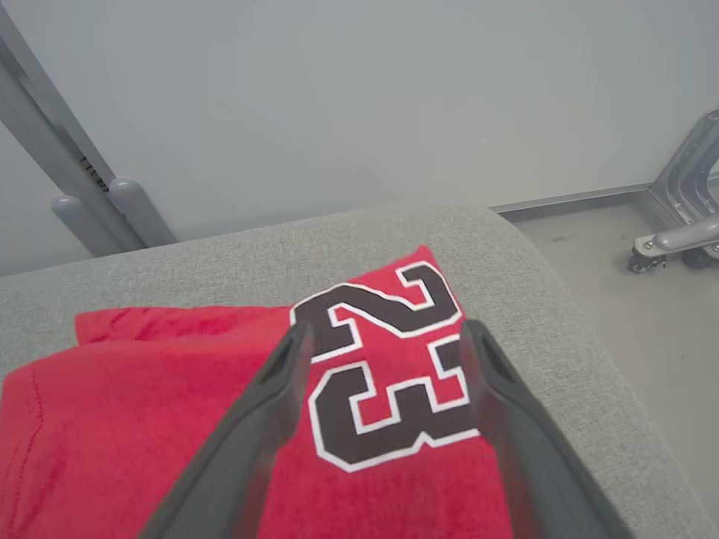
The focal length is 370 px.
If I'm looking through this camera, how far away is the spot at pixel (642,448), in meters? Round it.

0.17

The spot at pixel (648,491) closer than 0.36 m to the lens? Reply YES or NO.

YES

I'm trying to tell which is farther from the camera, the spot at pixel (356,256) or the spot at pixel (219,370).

spot at pixel (356,256)

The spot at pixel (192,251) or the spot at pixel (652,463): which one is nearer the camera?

spot at pixel (652,463)

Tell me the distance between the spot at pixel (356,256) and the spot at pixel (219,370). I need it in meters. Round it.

0.13

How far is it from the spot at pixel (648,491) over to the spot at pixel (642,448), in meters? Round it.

0.02

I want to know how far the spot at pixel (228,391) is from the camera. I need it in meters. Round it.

0.16

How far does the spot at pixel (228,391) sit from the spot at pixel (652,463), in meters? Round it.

0.21

